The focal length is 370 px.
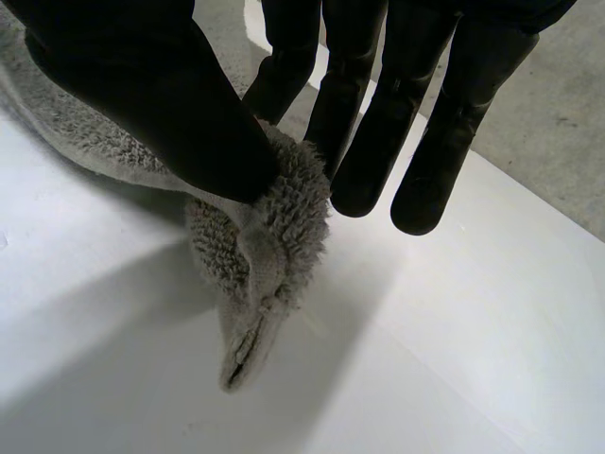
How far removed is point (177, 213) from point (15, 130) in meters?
0.078

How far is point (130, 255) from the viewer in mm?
142

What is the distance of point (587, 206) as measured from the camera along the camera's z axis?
57.9cm

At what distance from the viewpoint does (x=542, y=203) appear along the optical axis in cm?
57.1

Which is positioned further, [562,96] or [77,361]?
[562,96]

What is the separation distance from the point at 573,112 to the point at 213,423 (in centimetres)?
65.8

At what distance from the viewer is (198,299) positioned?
14.4cm

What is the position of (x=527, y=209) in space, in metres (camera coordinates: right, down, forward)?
(0.300, -0.019, 0.486)

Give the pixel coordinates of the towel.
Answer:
(266, 246)

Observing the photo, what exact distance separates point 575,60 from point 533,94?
6.3cm

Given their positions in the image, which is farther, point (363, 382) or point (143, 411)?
point (363, 382)

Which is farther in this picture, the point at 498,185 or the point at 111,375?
the point at 498,185

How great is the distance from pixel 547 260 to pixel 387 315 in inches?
10.46

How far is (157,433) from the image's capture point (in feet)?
0.354

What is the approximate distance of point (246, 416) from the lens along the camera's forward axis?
0.122m

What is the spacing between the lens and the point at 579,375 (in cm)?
23.2

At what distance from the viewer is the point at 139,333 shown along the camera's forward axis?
4.95 inches

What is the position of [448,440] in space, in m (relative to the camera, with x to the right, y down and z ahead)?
(0.061, 0.088, 0.150)
